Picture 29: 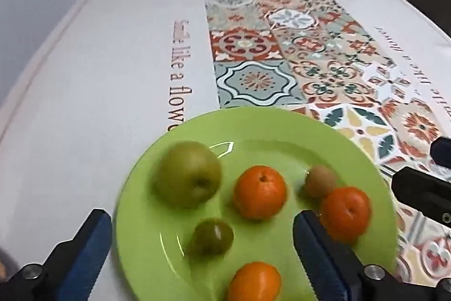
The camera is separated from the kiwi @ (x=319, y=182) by 21.5 cm.
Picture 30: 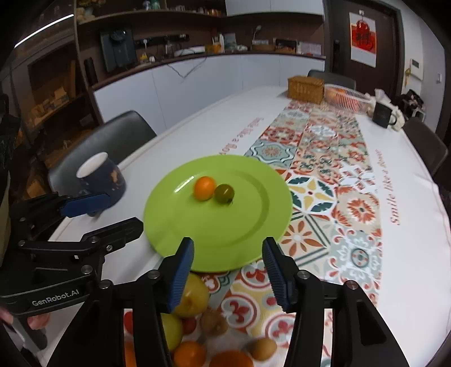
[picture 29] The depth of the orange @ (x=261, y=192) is 20.0 cm.
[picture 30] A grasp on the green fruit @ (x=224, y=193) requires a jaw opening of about 3.0 cm.
